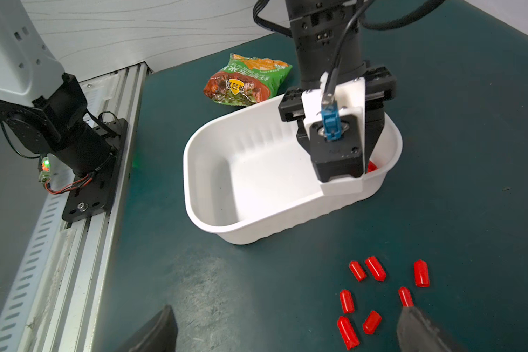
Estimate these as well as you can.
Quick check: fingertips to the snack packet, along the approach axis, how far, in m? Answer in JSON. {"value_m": 0.376}
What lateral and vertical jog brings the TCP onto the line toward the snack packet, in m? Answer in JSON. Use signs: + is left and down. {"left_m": 0.067, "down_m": -0.060}
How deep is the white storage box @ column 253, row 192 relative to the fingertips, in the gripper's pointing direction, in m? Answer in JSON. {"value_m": 0.239}
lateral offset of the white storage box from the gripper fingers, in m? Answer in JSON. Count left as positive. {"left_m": 0.045}
